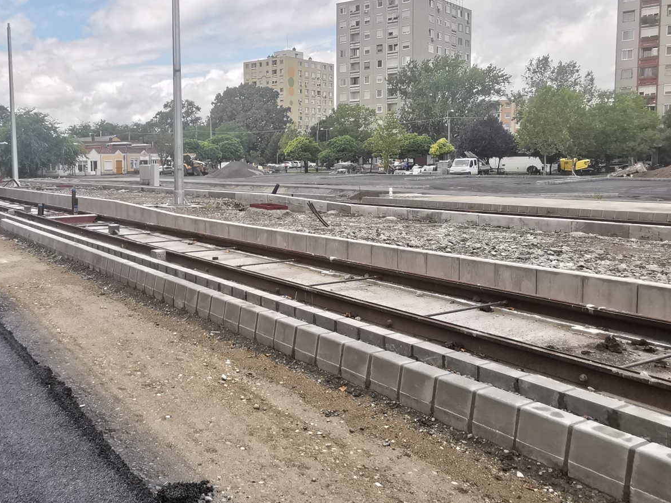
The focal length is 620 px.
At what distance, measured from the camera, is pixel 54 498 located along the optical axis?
2.98 metres

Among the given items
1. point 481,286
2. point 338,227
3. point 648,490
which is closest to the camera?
point 648,490

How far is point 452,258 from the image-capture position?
826cm

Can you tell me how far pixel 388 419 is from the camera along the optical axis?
4.20 metres

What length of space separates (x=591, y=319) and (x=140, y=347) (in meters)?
4.34

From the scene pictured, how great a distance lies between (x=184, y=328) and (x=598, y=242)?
297 inches

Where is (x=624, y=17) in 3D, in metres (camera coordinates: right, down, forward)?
(32.99, -27.71, 79.01)

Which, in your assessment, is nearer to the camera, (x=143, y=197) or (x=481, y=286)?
(x=481, y=286)

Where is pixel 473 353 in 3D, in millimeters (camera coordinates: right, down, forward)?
(1125, 860, 5681)

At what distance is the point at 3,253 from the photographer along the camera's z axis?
37.5ft

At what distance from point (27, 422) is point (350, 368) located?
92.0 inches

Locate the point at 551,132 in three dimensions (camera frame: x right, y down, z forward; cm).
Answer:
(1633, -940, 5207)

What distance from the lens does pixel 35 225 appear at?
14836 mm

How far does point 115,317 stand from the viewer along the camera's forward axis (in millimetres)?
6758

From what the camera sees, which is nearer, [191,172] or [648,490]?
[648,490]

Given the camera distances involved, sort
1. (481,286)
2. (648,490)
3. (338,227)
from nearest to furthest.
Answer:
(648,490)
(481,286)
(338,227)

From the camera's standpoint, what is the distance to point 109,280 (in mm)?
8781

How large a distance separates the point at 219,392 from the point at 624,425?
2572 millimetres

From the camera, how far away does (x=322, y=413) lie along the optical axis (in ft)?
14.2

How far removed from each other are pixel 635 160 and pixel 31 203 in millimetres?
54587

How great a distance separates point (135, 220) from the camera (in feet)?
52.6

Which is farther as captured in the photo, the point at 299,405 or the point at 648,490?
the point at 299,405

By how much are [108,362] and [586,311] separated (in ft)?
15.1
